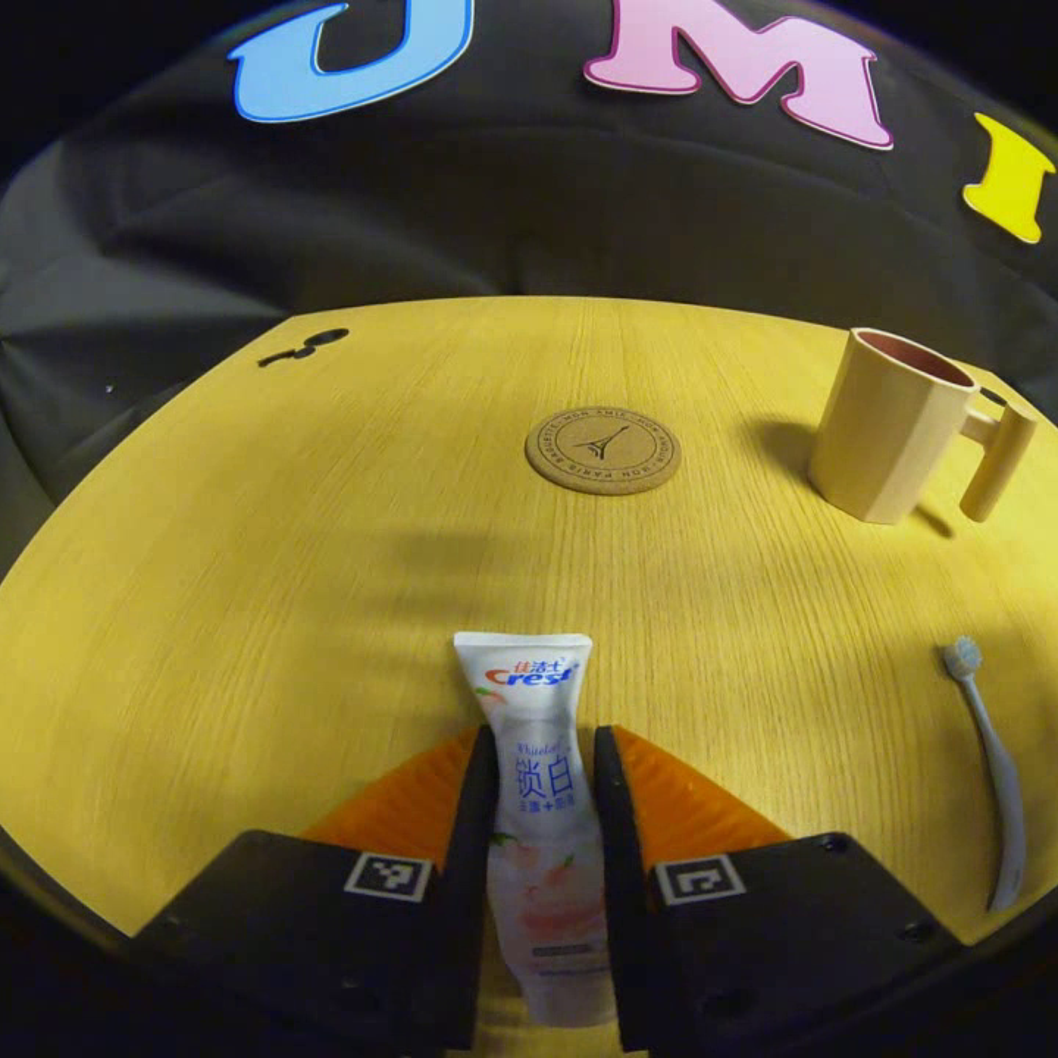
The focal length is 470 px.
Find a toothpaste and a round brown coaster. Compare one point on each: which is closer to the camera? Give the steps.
Toothpaste: pixel (523, 670), depth ≈ 14.7 cm
Round brown coaster: pixel (601, 450), depth ≈ 29.1 cm
Depths: 14.7 < 29.1
Answer: toothpaste
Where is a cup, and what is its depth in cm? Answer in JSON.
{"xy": [895, 416], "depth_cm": 18.7}
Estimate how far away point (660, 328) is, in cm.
46.6
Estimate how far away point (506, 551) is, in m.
0.233
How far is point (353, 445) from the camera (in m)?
0.303
